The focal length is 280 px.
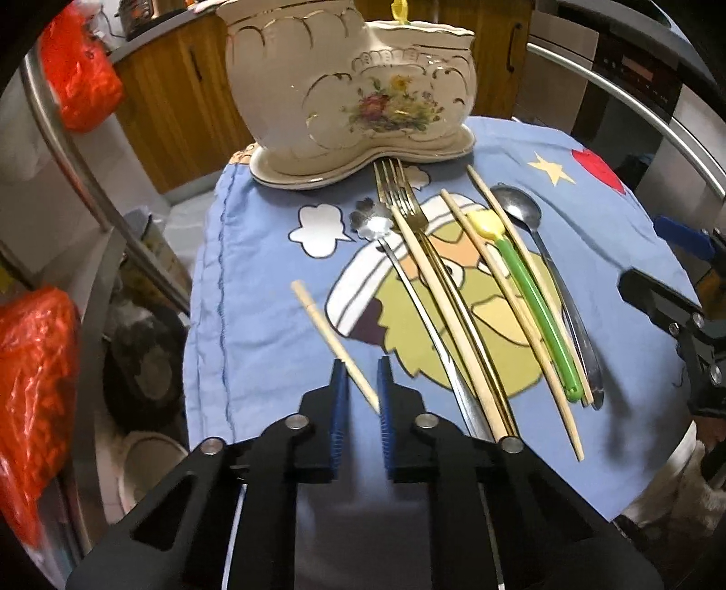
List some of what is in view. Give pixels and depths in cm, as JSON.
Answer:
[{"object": "cream ceramic holder", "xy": [354, 91], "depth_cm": 12.8}, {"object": "blue cartoon cloth", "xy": [254, 272], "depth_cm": 15.9}, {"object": "flower-shaped spoon", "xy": [374, 225], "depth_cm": 17.5}, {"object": "lone chopstick", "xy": [333, 341], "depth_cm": 13.7}]

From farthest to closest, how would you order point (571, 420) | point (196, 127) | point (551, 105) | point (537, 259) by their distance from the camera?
point (196, 127) > point (551, 105) > point (537, 259) > point (571, 420)

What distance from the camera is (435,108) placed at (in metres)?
0.148

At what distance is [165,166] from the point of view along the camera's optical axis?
825 mm

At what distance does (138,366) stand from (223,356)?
0.605 meters

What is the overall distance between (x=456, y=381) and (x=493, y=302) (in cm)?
5.1

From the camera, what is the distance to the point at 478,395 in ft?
0.387

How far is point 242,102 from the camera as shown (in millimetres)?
125

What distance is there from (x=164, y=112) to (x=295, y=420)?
1.133 m

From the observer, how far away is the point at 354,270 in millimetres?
159

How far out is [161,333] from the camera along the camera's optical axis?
1.669 feet

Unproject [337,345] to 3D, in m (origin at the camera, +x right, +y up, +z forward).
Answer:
(-0.013, -0.022, 0.135)

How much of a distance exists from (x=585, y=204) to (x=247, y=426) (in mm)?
307

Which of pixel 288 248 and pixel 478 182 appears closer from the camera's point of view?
pixel 288 248

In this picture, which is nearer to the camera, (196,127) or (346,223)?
(346,223)

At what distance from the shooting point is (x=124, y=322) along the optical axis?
1.569ft

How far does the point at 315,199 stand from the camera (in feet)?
0.613

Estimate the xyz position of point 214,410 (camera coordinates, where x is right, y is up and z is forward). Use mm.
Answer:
(-74, -55, 117)
